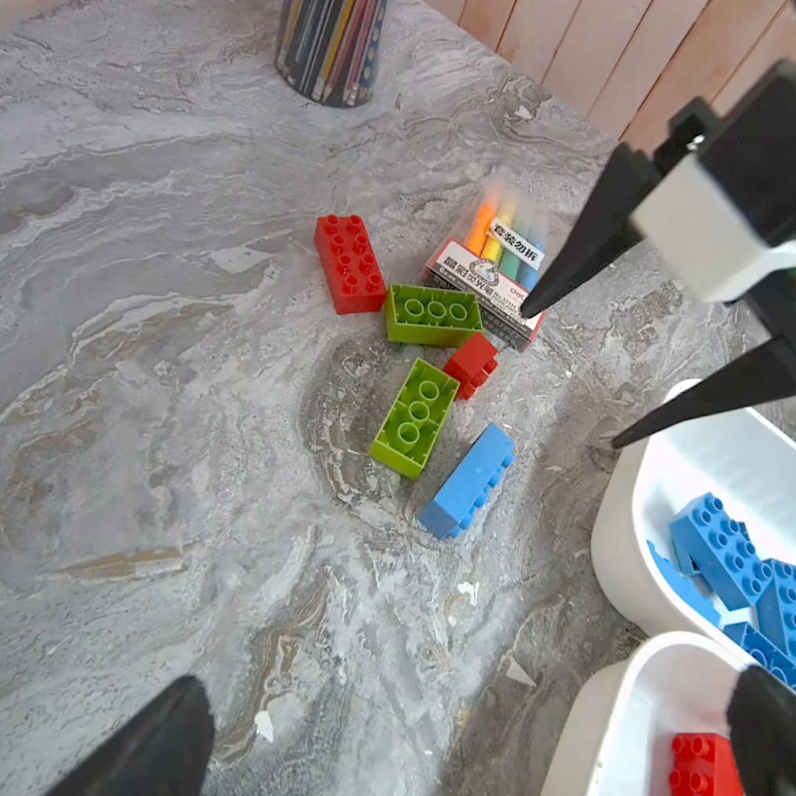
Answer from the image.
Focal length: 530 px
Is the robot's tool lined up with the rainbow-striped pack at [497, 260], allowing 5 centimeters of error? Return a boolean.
True
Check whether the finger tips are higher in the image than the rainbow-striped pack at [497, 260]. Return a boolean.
False.
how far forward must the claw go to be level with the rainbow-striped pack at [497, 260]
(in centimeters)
35.8 centimeters.
